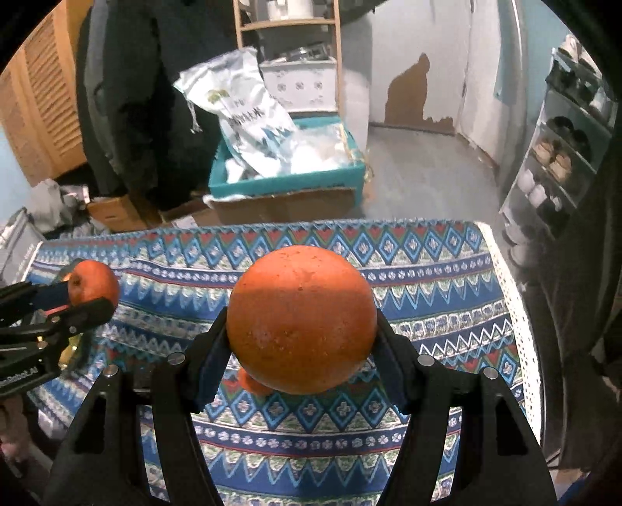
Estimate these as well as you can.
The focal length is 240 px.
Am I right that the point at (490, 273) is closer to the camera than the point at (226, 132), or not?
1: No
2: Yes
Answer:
2
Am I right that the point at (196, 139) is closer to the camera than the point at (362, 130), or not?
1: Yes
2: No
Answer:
1
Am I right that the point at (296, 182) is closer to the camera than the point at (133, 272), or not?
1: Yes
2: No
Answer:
2
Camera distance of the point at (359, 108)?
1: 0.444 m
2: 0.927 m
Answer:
2
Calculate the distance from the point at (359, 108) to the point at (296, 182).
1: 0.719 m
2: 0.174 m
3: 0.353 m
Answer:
1
